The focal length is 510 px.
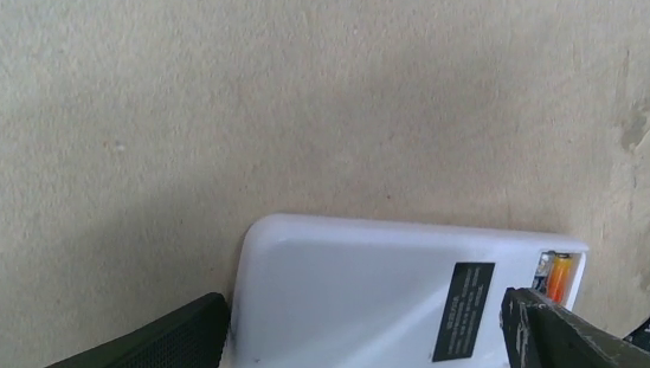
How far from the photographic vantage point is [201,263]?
5.92 inches

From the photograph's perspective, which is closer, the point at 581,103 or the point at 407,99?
the point at 407,99

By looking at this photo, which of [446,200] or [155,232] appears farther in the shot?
[446,200]

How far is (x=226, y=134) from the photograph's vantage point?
0.14m

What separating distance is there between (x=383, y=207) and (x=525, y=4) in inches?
3.24

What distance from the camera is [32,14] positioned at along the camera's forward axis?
124 millimetres

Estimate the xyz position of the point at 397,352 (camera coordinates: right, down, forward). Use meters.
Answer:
(0.023, 0.054, 0.160)

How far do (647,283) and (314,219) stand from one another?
18.4cm

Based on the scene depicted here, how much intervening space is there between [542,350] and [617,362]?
2.8 cm

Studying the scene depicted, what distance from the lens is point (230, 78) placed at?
141 millimetres

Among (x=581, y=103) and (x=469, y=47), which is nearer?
(x=469, y=47)

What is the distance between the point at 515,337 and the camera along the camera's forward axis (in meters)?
0.14

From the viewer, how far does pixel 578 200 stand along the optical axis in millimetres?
195

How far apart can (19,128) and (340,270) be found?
85 millimetres

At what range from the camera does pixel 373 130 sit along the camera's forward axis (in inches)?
6.20

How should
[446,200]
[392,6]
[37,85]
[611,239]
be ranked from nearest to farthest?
[37,85] < [392,6] < [446,200] < [611,239]

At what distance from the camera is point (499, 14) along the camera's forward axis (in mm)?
162

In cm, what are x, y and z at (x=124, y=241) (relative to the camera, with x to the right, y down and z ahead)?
(-5.2, 1.6, 14.2)

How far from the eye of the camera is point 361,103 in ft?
0.51

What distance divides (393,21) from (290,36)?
0.03 m

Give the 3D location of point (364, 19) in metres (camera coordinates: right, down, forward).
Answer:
(0.012, -0.047, 0.148)

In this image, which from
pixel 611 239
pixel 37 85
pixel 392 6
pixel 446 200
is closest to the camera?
pixel 37 85

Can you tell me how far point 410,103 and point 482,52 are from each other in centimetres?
3.1
